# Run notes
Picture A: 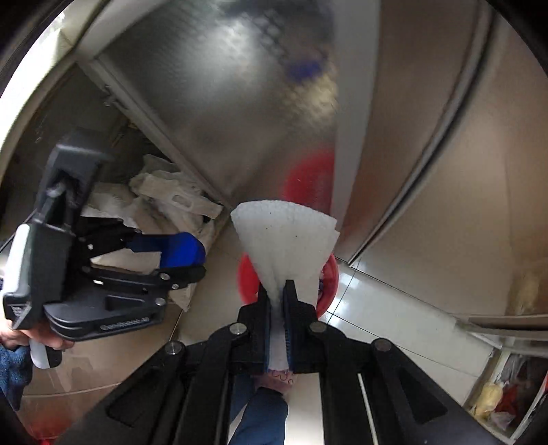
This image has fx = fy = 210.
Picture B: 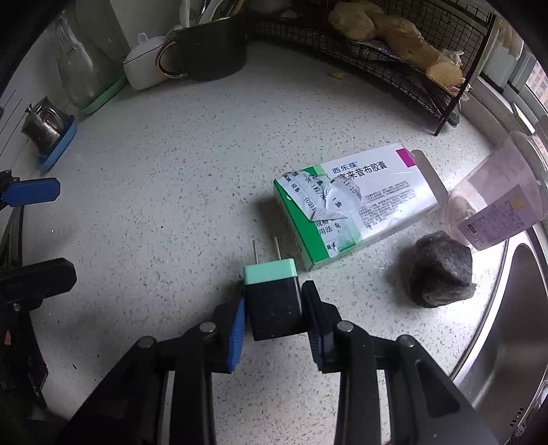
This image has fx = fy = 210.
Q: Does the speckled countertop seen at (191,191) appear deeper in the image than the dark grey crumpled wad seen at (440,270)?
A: yes
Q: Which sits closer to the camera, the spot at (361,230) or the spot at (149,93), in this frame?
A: the spot at (361,230)
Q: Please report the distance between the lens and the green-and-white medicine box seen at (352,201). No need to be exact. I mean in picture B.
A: 0.12 meters
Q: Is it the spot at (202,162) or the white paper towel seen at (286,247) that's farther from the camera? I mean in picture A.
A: the spot at (202,162)
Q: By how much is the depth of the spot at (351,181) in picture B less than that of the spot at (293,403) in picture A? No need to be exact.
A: 0.41 meters
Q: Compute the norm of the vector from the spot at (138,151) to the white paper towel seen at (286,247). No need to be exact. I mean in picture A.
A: 0.48 meters
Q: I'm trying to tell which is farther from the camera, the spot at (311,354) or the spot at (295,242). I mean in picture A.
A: the spot at (295,242)
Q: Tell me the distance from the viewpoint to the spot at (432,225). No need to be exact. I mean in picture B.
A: 0.14 meters
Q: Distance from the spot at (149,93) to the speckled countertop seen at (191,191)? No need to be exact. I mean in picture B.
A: 0.22 meters
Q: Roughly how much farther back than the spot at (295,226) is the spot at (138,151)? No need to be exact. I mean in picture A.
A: 0.27 meters
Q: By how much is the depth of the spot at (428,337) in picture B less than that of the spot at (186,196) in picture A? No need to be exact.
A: 0.36 meters
